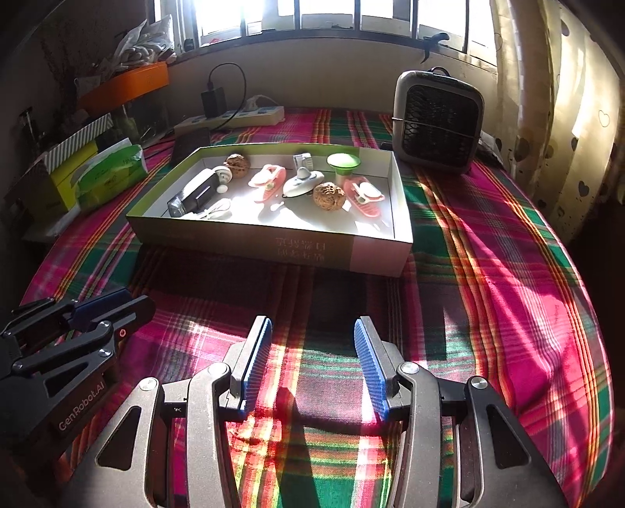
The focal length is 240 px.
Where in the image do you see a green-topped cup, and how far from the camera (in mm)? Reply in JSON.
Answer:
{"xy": [343, 162], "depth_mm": 220}

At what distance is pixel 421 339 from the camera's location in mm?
135

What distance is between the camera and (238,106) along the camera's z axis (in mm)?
517

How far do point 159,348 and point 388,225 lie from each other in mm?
206

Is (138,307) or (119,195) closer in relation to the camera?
(138,307)

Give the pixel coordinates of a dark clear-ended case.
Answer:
[195,193]

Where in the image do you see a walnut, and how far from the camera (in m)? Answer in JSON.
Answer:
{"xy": [329, 196], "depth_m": 0.198}

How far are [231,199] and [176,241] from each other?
0.08 metres

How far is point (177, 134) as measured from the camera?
0.44 m

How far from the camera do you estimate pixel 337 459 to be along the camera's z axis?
91 millimetres

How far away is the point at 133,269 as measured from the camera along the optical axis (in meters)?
0.18

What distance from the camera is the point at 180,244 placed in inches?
7.31

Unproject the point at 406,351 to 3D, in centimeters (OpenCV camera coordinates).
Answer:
(5.8, 5.4, 13.0)

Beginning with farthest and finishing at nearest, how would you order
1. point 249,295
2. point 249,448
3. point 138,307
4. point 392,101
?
point 392,101, point 249,295, point 138,307, point 249,448

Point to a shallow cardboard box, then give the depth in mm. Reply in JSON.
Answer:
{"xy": [274, 242], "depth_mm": 160}

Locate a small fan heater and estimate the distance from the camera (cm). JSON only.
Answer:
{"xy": [436, 121], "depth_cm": 22.9}

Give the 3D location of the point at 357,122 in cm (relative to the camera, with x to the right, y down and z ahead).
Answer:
(9.5, -28.6, 42.7)

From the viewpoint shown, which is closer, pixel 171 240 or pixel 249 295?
pixel 249 295

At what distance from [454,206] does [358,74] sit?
0.44m

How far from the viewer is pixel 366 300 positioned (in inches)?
6.15

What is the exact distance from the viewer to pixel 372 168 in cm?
25.1

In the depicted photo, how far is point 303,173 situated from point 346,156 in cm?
5.2

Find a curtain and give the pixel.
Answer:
[555,117]
